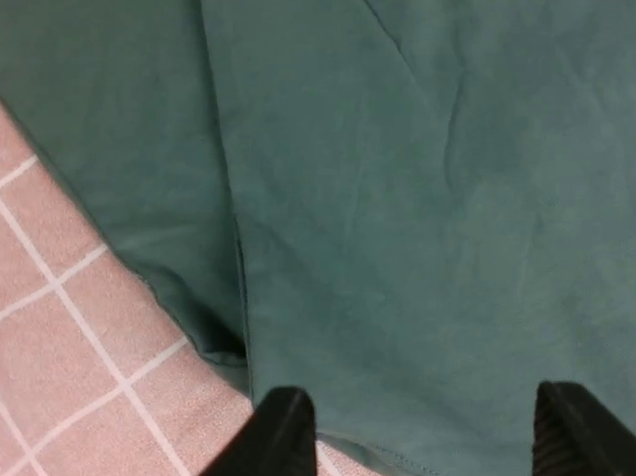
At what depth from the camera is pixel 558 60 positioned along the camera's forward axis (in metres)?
0.317

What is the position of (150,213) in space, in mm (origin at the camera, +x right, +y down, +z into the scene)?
(-64, -10, 332)

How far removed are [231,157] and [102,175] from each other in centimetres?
5.2

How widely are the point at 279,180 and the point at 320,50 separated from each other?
0.057 meters

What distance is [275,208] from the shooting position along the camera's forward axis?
1.043 feet

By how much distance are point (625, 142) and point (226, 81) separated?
15.6 cm

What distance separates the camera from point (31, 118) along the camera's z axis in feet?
1.155

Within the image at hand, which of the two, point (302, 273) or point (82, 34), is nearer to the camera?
point (302, 273)

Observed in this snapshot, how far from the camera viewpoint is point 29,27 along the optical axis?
0.366 meters

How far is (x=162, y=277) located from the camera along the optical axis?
32.0 centimetres

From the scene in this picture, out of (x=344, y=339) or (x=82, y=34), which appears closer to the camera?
(x=344, y=339)

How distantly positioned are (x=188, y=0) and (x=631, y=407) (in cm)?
23.7

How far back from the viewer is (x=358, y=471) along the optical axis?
294 millimetres

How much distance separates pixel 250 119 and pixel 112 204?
0.063 m

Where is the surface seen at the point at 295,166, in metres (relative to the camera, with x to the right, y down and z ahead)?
(-0.008, -0.027, 0.322)

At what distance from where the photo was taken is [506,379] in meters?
0.286

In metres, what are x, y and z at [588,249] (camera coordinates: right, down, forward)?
(0.097, 0.004, 0.296)

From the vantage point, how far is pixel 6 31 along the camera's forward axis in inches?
14.43

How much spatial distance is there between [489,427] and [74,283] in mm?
165

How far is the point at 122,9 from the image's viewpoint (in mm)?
362
